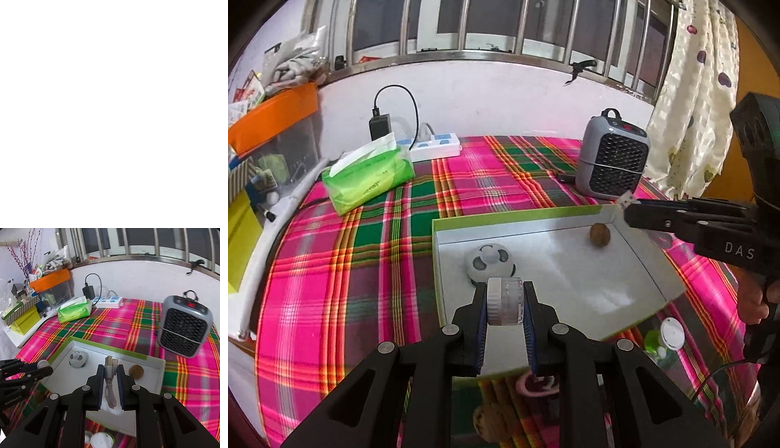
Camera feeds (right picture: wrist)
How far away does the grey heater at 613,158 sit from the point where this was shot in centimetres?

roughly 26.8 cm

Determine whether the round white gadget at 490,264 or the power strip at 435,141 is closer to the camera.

the round white gadget

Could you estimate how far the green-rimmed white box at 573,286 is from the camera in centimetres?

roughly 19.9 cm

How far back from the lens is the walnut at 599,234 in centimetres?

roughly 23.1 cm

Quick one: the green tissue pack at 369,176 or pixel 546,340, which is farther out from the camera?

the green tissue pack at 369,176

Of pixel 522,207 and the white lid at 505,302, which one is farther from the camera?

pixel 522,207

